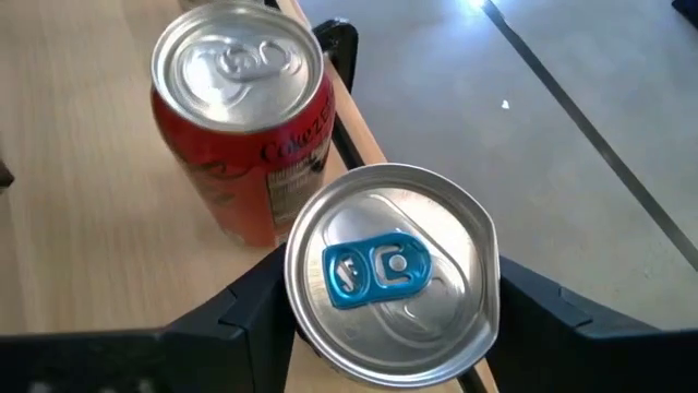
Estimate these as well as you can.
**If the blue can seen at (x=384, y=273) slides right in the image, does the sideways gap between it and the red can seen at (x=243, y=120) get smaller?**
no

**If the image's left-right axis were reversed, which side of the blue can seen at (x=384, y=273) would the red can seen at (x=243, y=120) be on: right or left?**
right

